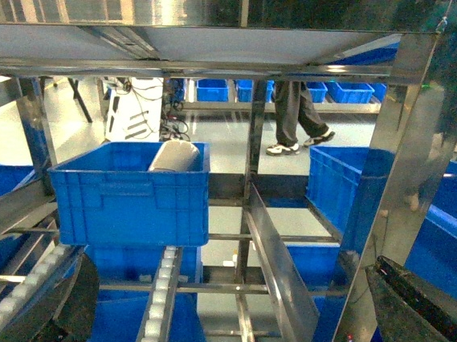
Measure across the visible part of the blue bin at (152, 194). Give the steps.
Physical span ≈ 30.2 cm
Edges: (56, 194), (207, 194)
Span in the image = 207 - 56 = 151 px
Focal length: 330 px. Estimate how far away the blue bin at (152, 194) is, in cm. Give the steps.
Distance = focal length × physical span / span in the image = 330 × 30.2 / 151 = 66.0 cm
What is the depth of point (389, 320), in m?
0.088
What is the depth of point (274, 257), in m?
0.658
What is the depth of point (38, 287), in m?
0.565
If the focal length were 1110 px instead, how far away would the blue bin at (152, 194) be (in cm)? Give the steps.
Distance = focal length × physical span / span in the image = 1110 × 30.2 / 151 = 222.0 cm
